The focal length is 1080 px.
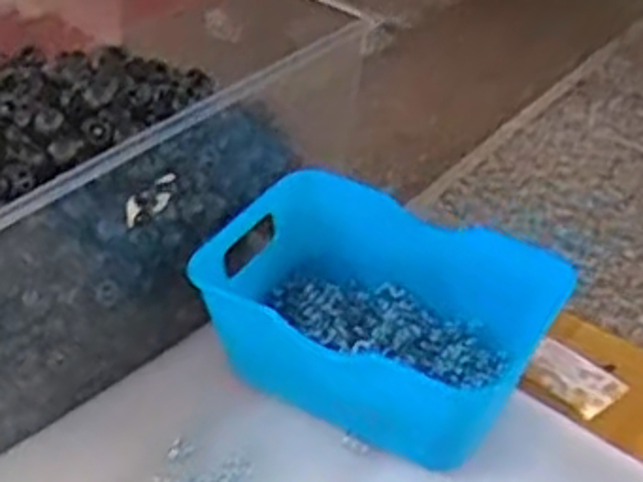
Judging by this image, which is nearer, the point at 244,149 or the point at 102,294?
the point at 102,294

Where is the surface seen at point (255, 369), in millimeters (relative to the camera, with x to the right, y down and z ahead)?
(-31, 61, 510)

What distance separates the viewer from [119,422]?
1.650 feet

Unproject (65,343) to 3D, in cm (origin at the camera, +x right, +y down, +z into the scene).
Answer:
(-11.5, 4.6, 47.7)

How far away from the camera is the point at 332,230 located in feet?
1.766

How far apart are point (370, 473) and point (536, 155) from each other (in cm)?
119.3

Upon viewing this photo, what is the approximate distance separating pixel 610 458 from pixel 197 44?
13.10 inches

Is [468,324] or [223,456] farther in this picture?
[468,324]

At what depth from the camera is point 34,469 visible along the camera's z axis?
1.565 ft

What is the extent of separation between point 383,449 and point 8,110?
0.236 m

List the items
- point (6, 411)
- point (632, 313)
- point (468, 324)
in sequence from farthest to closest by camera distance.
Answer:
point (632, 313) → point (468, 324) → point (6, 411)

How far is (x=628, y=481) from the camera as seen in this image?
19.00 inches

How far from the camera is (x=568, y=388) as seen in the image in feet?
1.740

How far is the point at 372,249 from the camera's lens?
53.7cm

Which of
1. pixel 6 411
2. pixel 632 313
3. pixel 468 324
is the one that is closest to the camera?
pixel 6 411

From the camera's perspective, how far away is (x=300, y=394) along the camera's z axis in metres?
0.504

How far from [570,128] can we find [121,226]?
4.263 feet

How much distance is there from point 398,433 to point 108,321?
143 mm

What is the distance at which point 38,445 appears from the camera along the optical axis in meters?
0.488

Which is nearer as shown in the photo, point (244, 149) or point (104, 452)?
point (104, 452)

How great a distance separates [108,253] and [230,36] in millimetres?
201

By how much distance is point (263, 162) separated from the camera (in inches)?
23.04

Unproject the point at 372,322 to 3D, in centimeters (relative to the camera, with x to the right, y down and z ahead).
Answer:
(2.5, 4.0, 53.5)
